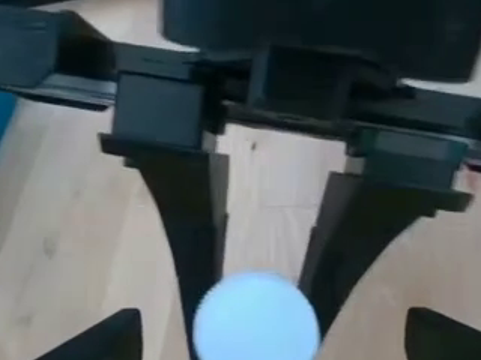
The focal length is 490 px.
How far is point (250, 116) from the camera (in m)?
0.135
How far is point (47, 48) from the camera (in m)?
0.112
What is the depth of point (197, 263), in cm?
13.6
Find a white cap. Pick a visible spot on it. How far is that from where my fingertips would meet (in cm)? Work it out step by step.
Where the fingertips would meet: pixel (277, 333), depth ≈ 11.0 cm
White cap: pixel (256, 323), depth ≈ 10.0 cm
Ahead = object depth - fingertip depth = 10.0 - 11.0 = -1.0 cm
Right of the fingertips ≈ -0.5 cm
Down from the fingertips ≈ -0.4 cm
Total distance = √(ahead² + right² + down²) = √((-1.0)² + (-0.5)² + (-0.4)²) = 1.2 cm
